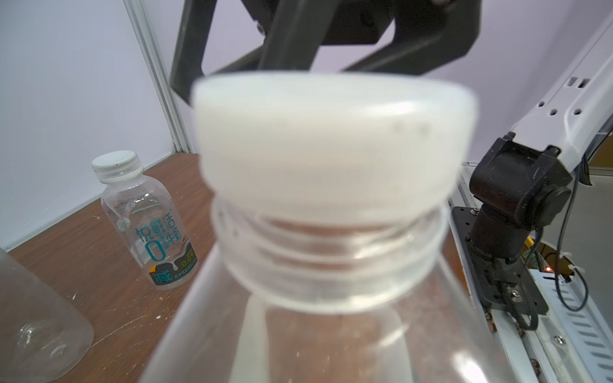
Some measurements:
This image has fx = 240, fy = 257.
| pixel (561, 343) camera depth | 22 centimeters. |
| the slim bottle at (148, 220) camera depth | 27 centimeters. |
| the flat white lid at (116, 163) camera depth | 25 centimeters. |
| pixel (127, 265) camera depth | 36 centimeters. |
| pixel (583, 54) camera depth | 24 centimeters. |
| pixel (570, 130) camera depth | 22 centimeters. |
